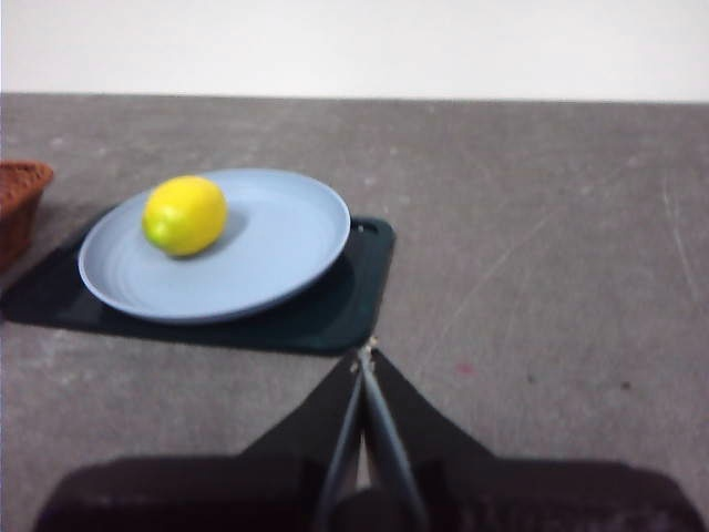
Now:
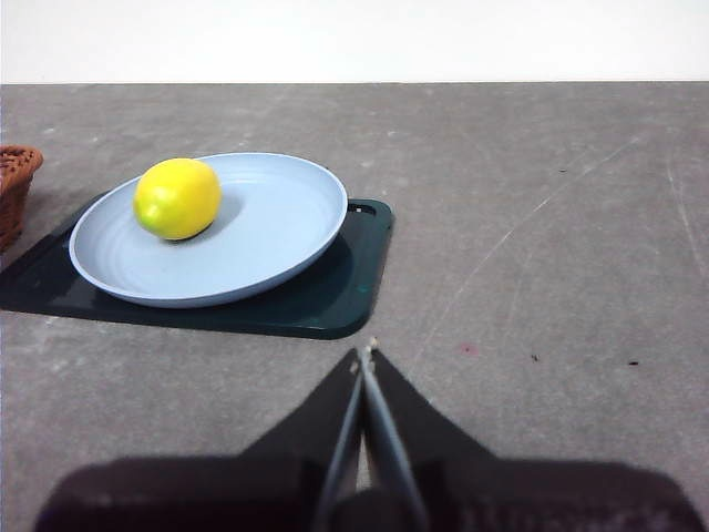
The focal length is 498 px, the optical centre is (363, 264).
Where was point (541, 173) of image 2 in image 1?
[539, 193]
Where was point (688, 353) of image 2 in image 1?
[679, 376]
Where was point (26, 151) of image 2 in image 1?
[36, 166]
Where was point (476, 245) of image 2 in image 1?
[475, 265]
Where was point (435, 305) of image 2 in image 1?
[435, 324]
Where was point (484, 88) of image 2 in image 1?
[485, 105]
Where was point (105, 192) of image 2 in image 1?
[113, 206]
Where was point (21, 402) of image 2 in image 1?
[31, 416]
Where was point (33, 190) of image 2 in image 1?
[43, 203]
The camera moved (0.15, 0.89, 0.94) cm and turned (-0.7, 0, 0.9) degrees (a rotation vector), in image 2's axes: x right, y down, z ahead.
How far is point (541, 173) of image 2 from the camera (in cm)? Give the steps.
Match in image 1: (539, 193)
Lens distortion: small
Corrected for the turn = (539, 193) rotated by (0.7, 0, -0.9) degrees = (538, 184)
Shift in y = 184 − 173 = 11 px
Pixels from centre = 184 − 264 = -80 px
Depth = (focal length × move down − pixels from centre × move ahead) / shift = (498 × 0.89 − (-80) × 0.94) / 11 = (443.22 − (-75.2)) / 11 = 518.42 / 11 = 47.1 cm
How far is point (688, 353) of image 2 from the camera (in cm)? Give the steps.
Match in image 1: (679, 376)
Lens distortion: small
Corrected for the turn = (679, 376) rotated by (0.7, 0, -0.9) degrees = (680, 365)
Shift in y = 365 − 353 = 12 px
Pixels from centre = 365 − 264 = 101 px
Depth = (focal length × move down − pixels from centre × move ahead) / shift = (498 × 0.89 − 101 × 0.94) / 12 = (443.22 − 94.94) / 12 = 348.28 / 12 = 29.0 cm
